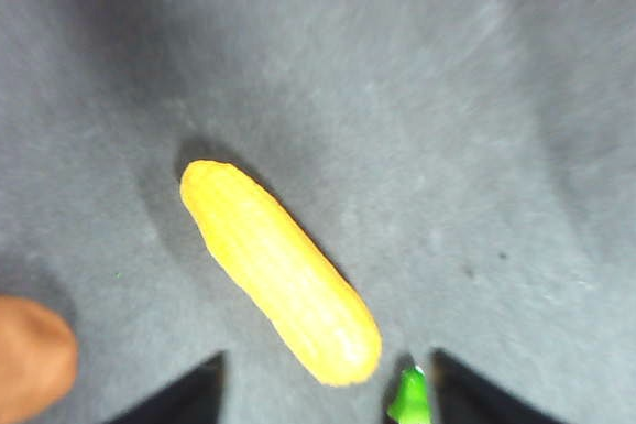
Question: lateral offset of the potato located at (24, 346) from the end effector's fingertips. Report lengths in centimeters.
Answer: 12.3 cm left

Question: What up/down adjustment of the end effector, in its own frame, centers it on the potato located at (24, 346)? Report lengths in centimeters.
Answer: 3.0 cm down

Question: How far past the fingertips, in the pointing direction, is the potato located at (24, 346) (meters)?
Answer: 0.063 m

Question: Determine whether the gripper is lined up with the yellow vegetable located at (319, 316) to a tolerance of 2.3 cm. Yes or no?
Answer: No

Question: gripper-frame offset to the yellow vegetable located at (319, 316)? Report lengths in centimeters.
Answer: 0.5 cm left, 3.5 cm down, 10.0 cm forward

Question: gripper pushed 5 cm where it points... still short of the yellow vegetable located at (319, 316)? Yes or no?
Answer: Yes

